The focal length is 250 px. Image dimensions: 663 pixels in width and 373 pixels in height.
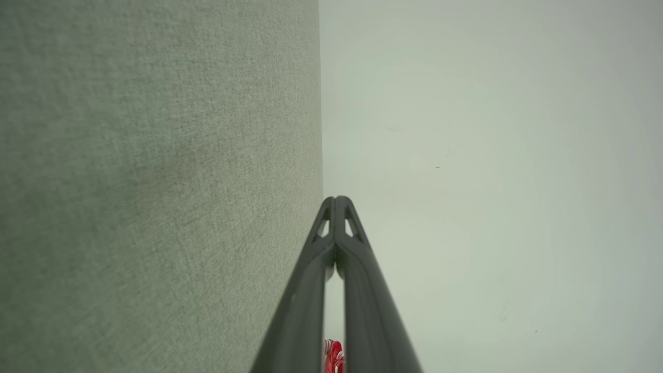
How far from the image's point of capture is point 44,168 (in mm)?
80
